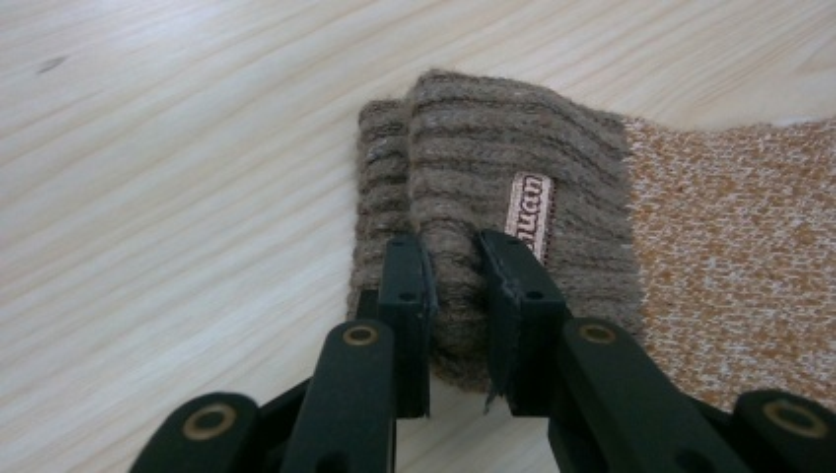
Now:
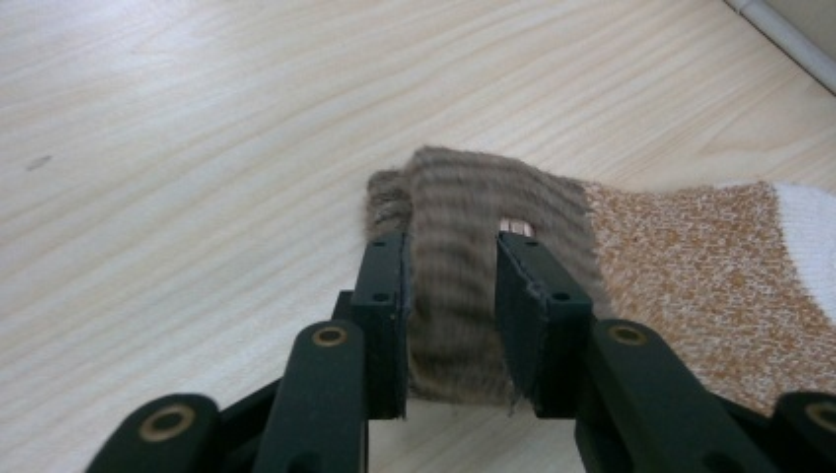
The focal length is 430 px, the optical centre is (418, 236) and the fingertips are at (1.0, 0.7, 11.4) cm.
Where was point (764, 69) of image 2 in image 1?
out of view
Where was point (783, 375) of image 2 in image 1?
out of view
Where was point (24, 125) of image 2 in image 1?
[31, 21]
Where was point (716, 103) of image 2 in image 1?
[819, 13]
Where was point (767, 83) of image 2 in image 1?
out of view
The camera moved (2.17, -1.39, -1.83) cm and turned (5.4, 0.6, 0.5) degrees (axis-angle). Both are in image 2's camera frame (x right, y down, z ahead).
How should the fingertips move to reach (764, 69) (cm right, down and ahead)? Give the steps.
Same point in image 1: out of view, so can't triangulate
Estimated depth ≈ 23.2 cm
Right of the camera ≈ 18.9 cm
Down from the camera ≈ -9.1 cm
Offset = (right, down, depth) - fingertips = (18.9, -9.1, 23.2) - (1.0, 0.7, 11.4) = (17.9, -9.8, 11.8) cm
Is that point where the fingertips would close? no
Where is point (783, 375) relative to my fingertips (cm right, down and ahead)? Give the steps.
Same point in image 1: out of view, so can't triangulate
Estimated depth ≈ 16.2 cm
Right of the camera ≈ 13.9 cm
Down from the camera ≈ 5.3 cm
Offset = (right, down, depth) - fingertips = (13.9, 5.3, 16.2) - (1.0, 0.7, 11.4) = (12.9, 4.6, 4.8) cm
Is that point where the fingertips would close? no
